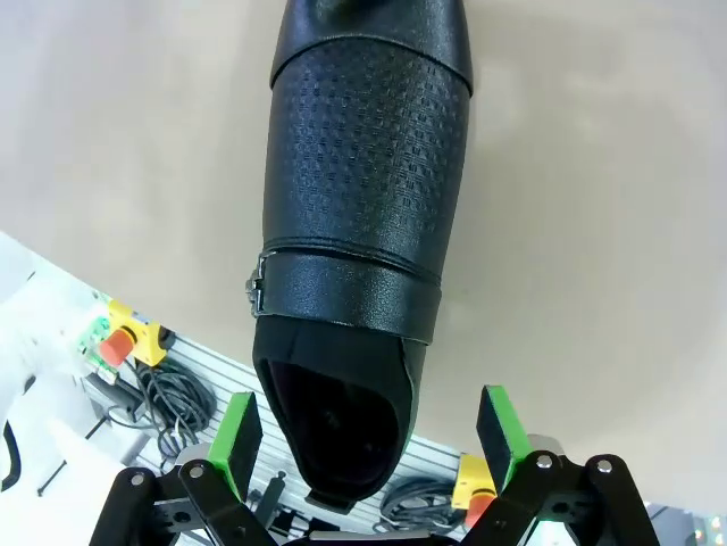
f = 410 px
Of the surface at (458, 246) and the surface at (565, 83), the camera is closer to the surface at (565, 83).
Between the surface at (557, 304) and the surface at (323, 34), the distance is 17.4cm.
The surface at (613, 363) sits 21.6cm from the camera.
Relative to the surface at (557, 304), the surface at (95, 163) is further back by 3.1cm.
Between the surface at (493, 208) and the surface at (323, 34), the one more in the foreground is the surface at (323, 34).
